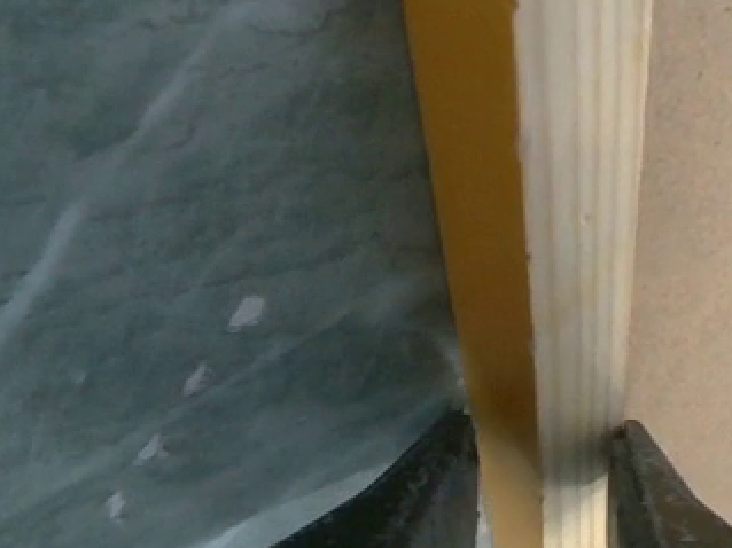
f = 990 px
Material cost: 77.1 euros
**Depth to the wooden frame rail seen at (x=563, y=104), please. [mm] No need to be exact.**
88 mm

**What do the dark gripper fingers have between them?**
A wooden strip with a yellow-brown side

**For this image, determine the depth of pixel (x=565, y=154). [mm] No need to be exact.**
92 mm

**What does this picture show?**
A close-up of dark gripper fingers around a pale wooden strip with a yellow-brown side, between a grey-green streaked surface with white flecks and a plain tan surface.

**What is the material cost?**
The material cost is 77.1 euros.

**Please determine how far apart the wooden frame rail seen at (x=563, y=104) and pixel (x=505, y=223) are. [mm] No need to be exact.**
16 mm

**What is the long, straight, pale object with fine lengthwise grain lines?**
A strip of wood

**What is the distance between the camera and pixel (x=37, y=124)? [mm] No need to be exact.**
86 mm

